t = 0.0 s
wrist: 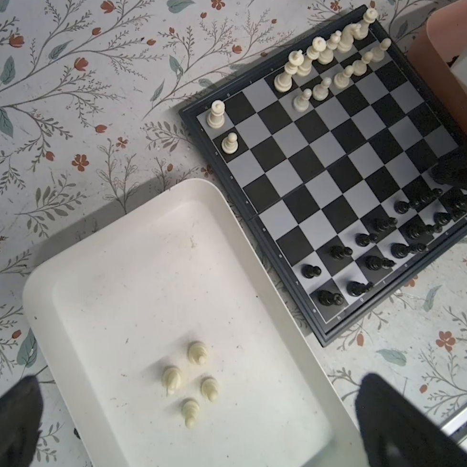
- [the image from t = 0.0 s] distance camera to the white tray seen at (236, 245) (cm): 30
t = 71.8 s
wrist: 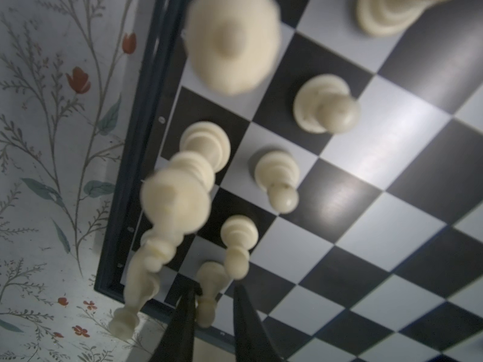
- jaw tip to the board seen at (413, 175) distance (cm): 9
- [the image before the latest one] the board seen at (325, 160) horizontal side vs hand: right
